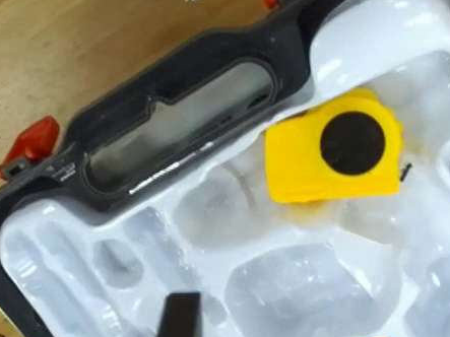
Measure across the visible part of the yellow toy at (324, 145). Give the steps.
Actual size ≈ 6.3 cm
Opposite edges: (265, 151), (400, 139)
Size in pixels = √((400 - 265)² + (151 - 139)²) = 136 px
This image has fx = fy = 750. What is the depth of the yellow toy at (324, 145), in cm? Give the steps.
Depth = focal length × actual size / size in pixels = 750 × 6.3 / 136 = 34.7 cm
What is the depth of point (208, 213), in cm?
37.2
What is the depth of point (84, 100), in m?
0.51
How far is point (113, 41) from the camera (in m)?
0.49
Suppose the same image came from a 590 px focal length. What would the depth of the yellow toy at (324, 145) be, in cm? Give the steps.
Depth = focal length × actual size / size in pixels = 590 × 6.3 / 136 = 27.3 cm
